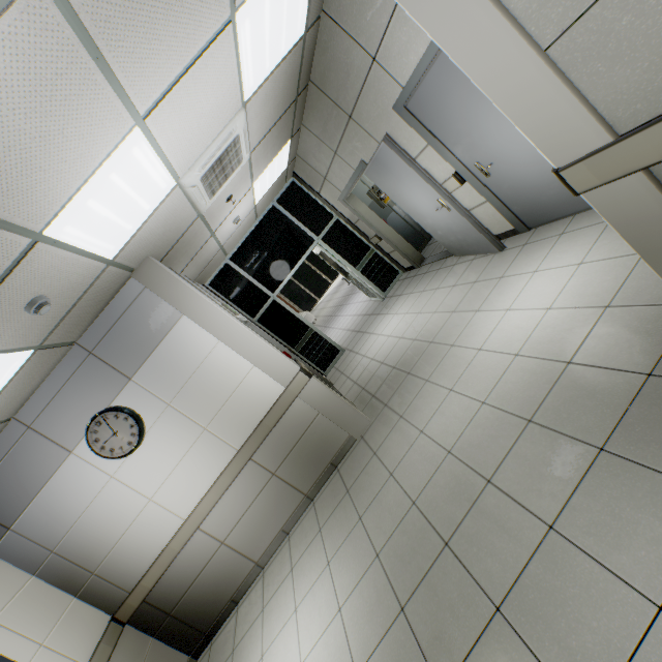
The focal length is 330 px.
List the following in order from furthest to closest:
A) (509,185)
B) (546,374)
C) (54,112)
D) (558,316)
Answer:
(509,185)
(558,316)
(546,374)
(54,112)

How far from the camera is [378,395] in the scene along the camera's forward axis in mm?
4574

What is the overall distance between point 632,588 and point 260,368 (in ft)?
11.1

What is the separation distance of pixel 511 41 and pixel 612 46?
36 cm

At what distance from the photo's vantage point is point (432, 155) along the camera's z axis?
4043mm

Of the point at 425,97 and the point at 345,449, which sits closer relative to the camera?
the point at 425,97

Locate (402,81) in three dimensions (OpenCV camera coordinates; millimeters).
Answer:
(744, -2587, 3428)

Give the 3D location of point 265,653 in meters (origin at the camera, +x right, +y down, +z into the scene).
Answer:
(-0.60, 2.93, 3.01)

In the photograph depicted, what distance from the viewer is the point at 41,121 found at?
1.64 metres

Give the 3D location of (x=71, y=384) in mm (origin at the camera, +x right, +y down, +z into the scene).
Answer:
(-2835, 583, 3621)

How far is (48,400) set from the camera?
3.59m

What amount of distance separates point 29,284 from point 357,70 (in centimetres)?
379

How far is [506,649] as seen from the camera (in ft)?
5.16

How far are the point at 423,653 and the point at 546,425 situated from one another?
1.52 m

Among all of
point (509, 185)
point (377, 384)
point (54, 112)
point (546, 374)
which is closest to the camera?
point (54, 112)

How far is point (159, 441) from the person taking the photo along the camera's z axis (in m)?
3.81

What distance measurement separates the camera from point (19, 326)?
2.57 meters

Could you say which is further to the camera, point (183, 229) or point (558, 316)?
point (183, 229)

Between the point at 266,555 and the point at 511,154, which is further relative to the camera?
the point at 266,555

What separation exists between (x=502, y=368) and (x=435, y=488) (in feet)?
3.78

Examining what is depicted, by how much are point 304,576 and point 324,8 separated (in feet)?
18.5

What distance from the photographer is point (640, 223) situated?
65.2 inches

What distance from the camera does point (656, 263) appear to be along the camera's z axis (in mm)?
1785
